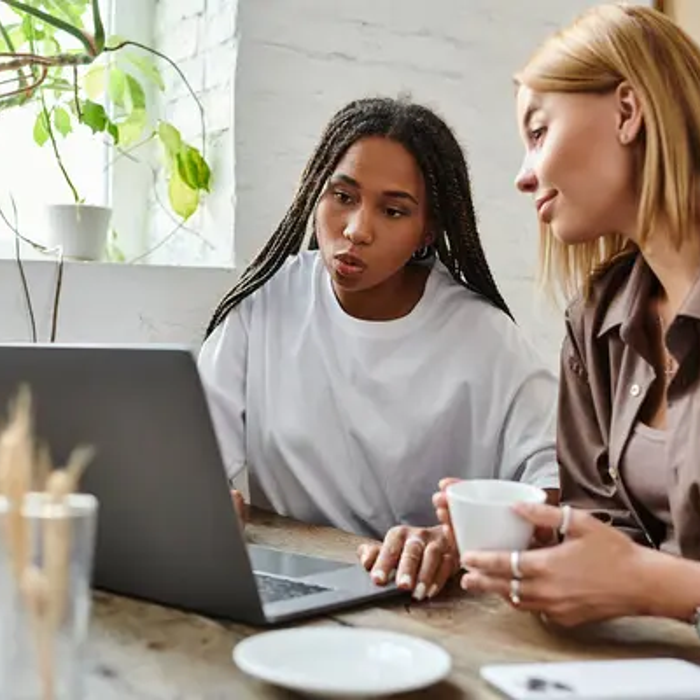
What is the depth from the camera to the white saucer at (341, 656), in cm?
79.4
